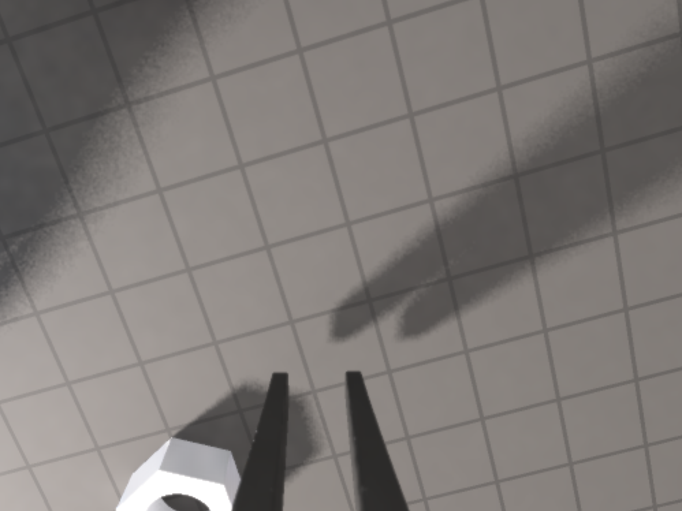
### I'm wondering how far point (88, 411) is from point (439, 310). Measure in millimeters. Use a full sentence.
Measured in 3D, the distance from point (439, 310) to point (88, 411) is 87 mm.

### How far does point (88, 411) lie from the point of view of this shot? Measure in millimeters. Use a full sentence.
In this image, the depth of point (88, 411) is roughly 136 mm.

### Kindly provide the distance between point (469, 308) and point (82, 388). Measure in millimeters. Tell me briefly.
The straight-line distance between point (469, 308) and point (82, 388) is 93 mm.

### Less than 300 mm from the camera: is that where point (621, 491) is?
yes

### how far away is point (469, 308) from the camera in this shot
Measure in millimeters. Tell me briefly.
The z-distance from the camera to point (469, 308) is 135 mm.

### How far is point (82, 388) from me, looking through this camera? Measure in millimeters. Tell me briefly.
By my estimate, point (82, 388) is 134 mm from the camera.

